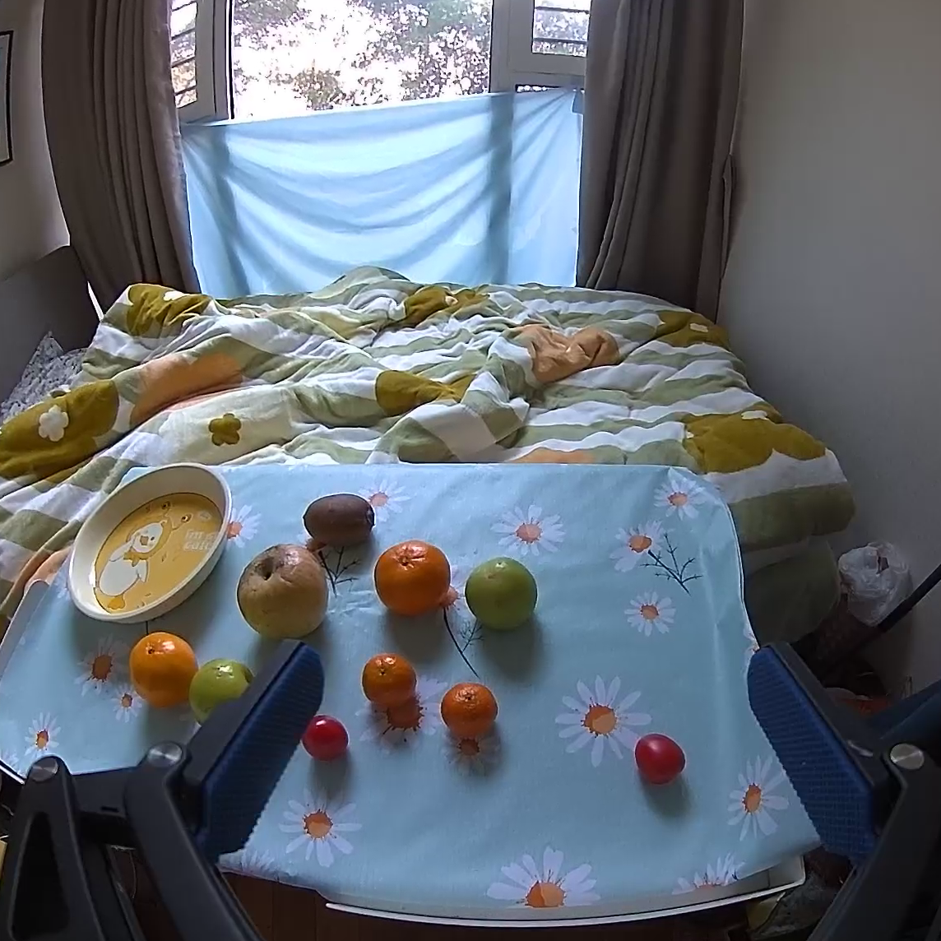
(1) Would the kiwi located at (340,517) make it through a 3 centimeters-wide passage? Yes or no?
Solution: no
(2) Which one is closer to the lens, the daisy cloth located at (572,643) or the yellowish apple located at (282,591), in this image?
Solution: the yellowish apple
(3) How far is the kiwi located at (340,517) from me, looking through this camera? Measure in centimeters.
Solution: around 40.7 centimeters
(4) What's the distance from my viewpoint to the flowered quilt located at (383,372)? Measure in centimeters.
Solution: around 88.3 centimeters
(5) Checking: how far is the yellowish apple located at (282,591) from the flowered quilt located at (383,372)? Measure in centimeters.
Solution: around 65.2 centimeters
